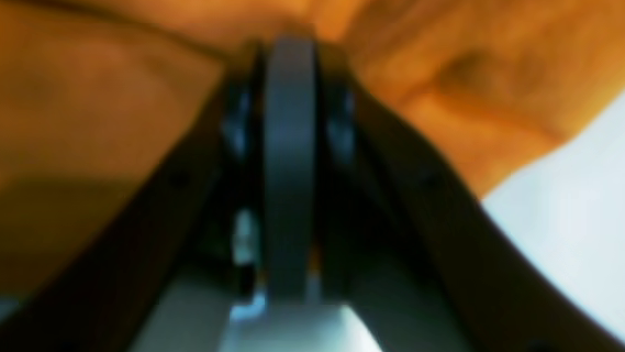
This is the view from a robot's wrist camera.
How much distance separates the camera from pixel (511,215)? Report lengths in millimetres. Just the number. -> 123
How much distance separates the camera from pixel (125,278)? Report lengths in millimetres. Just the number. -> 68
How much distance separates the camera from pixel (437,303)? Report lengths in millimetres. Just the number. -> 67
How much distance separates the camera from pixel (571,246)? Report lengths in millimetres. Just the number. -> 127
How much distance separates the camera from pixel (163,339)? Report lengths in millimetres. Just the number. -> 68
